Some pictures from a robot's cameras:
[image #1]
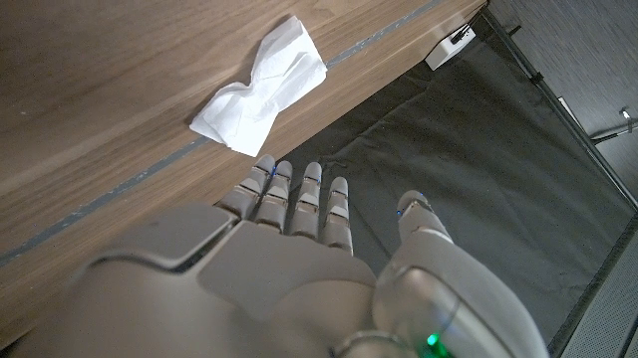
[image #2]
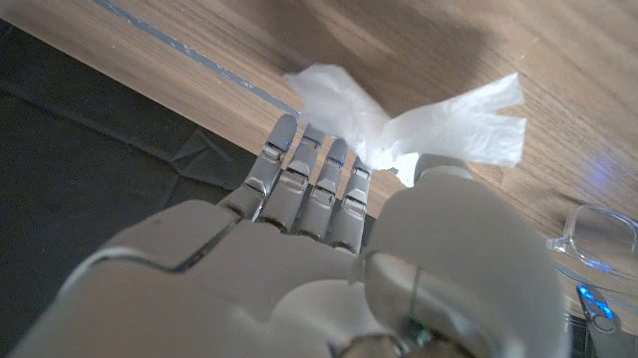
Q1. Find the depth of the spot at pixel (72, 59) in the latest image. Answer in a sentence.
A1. The camera is separated from the spot at pixel (72, 59) in the latest image by 42.9 centimetres.

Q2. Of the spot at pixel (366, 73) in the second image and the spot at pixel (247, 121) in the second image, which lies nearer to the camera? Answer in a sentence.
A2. Of the spot at pixel (247, 121) in the second image and the spot at pixel (366, 73) in the second image, the one nearer the lens is the spot at pixel (366, 73) in the second image.

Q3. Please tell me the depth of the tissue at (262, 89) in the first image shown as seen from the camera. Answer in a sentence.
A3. The tissue at (262, 89) in the first image shown lies at roughly 22.4 centimetres from the camera.

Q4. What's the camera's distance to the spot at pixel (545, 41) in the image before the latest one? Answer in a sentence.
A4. Seen from the camera, the spot at pixel (545, 41) in the image before the latest one lies at a depth of 132.7 centimetres.

